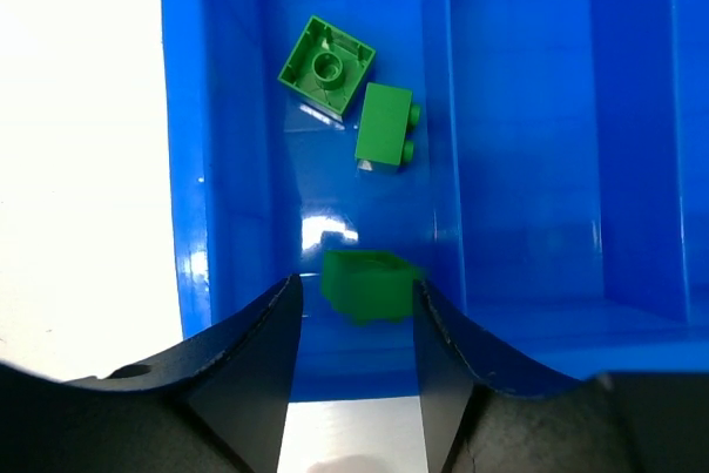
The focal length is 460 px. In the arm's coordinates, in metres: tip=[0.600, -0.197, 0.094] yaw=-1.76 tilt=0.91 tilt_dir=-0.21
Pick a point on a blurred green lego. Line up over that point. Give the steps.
Blurred green lego: at (370, 283)
Where the gripper would land: (356, 281)
Gap right in the picture ≈ 0.005 m
Gap up in the picture ≈ -0.001 m
Picture right, in the arm's axes = (cos(yaw), sin(yaw)) = (cos(-1.76), sin(-1.76)) = (-0.188, -0.982)
Picture up, in the arm's axes = (-sin(yaw), cos(yaw)) = (0.982, -0.188)
Move = gap right × picture right + gap up × picture up = 0.005 × (-0.188, -0.982) + (-0.001) × (0.982, -0.188) = (-0.002, -0.005) m
Goal = tip + move = (0.600, -0.197) + (-0.002, -0.005) = (0.598, -0.202) m
Length of the move = √((-0.002)² + (-0.005)²) = 0.005 m
Lined up to begin with (within 0.02 m)? 0.005 < 0.02, so yes
